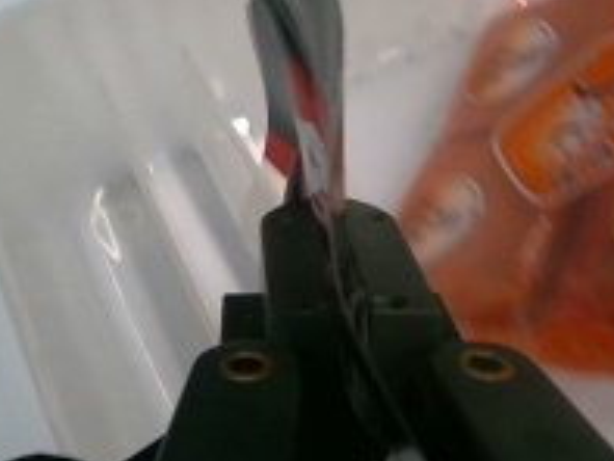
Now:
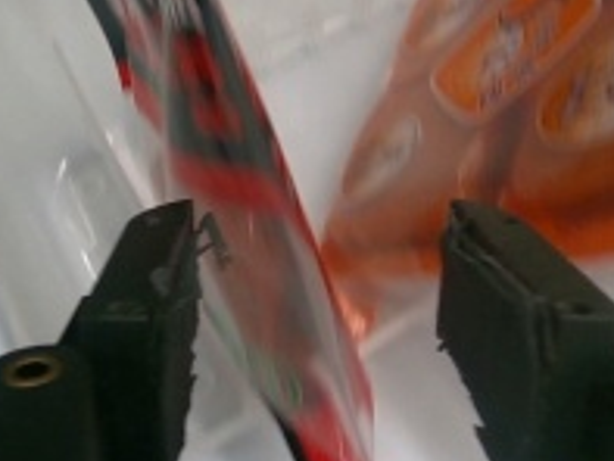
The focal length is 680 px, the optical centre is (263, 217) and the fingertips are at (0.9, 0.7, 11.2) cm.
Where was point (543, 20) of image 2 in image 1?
out of view
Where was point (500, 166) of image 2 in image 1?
[571, 264]
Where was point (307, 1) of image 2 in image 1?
[363, 30]
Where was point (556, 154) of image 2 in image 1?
out of view
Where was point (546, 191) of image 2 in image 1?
out of view
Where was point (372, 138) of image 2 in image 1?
[424, 195]
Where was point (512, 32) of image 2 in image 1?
[589, 105]
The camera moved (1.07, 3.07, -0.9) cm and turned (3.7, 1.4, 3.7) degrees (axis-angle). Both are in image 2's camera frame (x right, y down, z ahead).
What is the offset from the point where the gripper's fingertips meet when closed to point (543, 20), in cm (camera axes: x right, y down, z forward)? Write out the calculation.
In image 1: out of view, so can't triangulate
Depth by eye ≈ 19.4 cm
Right of the camera = (x − centre x) × depth / focal length = (543 − 263) × 19.4 / 680 = 8.0 cm
Down from the camera = (y − centre y) × depth / focal length = (20 − 217) × 19.4 / 680 = -5.6 cm
Offset = (right, down, depth) − fingertips = (8.0, -5.6, 19.4) − (0.9, 0.7, 11.2) = (7.1, -6.3, 8.2) cm
If I closed now, would that point be between the fingertips? no
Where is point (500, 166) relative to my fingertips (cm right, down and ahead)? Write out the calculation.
In image 1: (571, 264)
Lens distortion: small
Without the rotation = (571, 264) rotated by (-3.7, -1.4, -3.7) degrees = (557, 288)
Shift in y = 288 − 166 = 122 px
Pixels from centre = 288 − 217 = 71 px
Depth = (focal length × move down − pixels from centre × move ahead) / shift = (680 × 3.07 − 71 × (-0.9)) / 122 = (2087.6 − (-63.9)) / 122 = 2151.5 / 122 = 17.6 cm
Right of the camera = (x − centre x) × depth / focal length = (500 − 263) × 17.6 / 680 = 6.1 cm
Down from the camera = (y − centre y) × depth / focal length = (166 − 217) × 17.6 / 680 = -1.3 cm
Offset = (right, down, depth) − fingertips = (6.1, -1.3, 17.6) − (0.9, 0.7, 11.2) = (5.2, -2.0, 6.4) cm
If I closed now, would that point be between the fingertips? no
